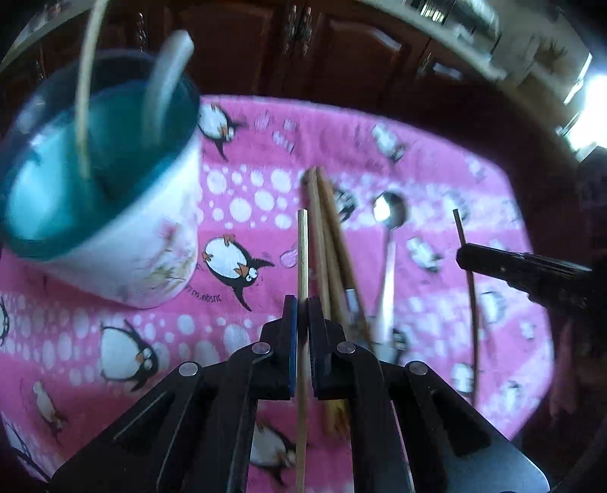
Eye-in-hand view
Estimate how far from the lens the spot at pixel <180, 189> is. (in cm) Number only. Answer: 8.2
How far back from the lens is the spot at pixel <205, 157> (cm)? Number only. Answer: 19.9
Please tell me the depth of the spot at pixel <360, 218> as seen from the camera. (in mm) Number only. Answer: 225
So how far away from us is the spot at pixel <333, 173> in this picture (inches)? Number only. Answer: 9.3
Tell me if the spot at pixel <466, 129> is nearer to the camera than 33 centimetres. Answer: No
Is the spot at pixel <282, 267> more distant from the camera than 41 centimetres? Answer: No
